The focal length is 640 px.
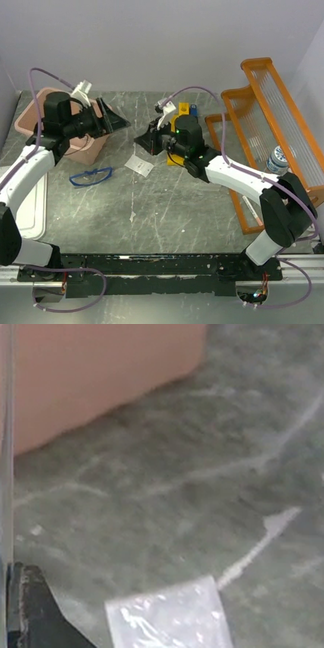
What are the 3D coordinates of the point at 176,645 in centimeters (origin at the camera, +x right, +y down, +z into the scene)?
(0.6, 8.2, 33.3)

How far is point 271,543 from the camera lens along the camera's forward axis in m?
0.354

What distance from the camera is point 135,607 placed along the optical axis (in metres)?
0.345

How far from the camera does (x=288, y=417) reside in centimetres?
38.8

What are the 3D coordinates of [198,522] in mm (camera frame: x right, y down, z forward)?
(19, 20, 365)

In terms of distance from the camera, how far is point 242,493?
369 millimetres

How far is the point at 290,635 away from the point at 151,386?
16.5 cm

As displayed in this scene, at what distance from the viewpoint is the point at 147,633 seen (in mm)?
337

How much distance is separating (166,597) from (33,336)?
153 mm

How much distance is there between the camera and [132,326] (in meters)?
0.332

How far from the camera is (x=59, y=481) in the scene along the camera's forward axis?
38.9cm

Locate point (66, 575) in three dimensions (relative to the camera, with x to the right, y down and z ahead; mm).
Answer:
(-55, 51, 360)

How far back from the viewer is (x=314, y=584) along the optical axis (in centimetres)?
34.1

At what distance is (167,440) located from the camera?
1.285 ft

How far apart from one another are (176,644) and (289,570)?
0.227 ft

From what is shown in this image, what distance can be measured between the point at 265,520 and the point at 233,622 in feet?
0.193
